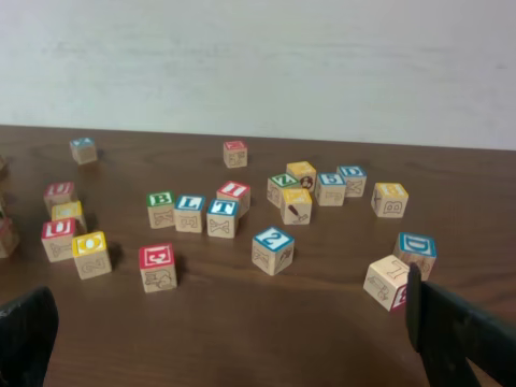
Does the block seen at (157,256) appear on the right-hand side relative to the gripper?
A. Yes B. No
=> B
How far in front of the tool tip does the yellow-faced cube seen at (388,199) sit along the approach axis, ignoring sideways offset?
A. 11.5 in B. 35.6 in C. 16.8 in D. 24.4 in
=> A
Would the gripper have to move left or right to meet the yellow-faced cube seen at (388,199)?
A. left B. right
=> B
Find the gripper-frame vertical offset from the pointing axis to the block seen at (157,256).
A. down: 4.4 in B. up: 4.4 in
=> A
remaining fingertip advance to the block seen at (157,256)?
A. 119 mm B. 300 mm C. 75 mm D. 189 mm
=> D
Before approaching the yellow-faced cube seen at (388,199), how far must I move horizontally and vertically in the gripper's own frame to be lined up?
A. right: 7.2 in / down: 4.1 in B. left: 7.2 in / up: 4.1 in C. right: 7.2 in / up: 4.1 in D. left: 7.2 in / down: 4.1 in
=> A
